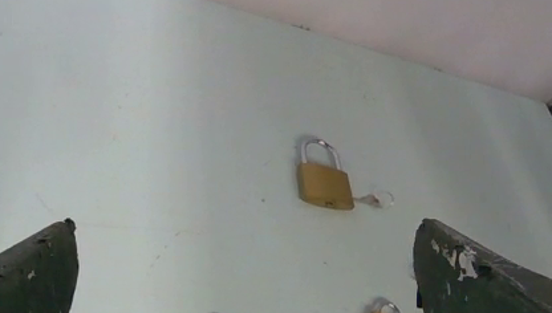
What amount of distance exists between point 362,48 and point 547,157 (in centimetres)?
36.6

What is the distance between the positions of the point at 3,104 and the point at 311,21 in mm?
489

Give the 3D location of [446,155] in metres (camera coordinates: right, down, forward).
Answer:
(0.250, -0.001, 0.852)

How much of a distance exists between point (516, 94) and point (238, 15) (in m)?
0.559

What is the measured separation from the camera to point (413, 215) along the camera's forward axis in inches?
29.15

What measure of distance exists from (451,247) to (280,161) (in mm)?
572

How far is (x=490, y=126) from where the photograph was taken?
958 mm

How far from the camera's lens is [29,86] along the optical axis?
0.593 m

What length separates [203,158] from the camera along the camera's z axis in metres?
0.640

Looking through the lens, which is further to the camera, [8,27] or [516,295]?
[8,27]

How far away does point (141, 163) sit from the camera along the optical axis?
59.8 centimetres

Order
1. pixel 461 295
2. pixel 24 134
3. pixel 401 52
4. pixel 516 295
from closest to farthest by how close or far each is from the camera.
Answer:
pixel 516 295 → pixel 461 295 → pixel 24 134 → pixel 401 52

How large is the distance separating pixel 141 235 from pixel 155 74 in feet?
0.738

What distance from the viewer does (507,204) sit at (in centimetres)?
84.8

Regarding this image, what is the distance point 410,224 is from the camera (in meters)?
0.727

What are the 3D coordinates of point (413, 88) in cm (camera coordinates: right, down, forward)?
(21.8, -10.9, 92.4)

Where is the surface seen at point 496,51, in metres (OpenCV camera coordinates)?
(0.378, -0.181, 0.995)

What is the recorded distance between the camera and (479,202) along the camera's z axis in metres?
0.820

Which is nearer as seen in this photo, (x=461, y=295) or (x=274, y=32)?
(x=461, y=295)

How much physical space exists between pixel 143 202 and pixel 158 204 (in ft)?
0.050

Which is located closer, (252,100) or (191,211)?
(191,211)

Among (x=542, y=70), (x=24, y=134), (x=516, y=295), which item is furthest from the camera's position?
(x=542, y=70)

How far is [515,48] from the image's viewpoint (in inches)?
39.28
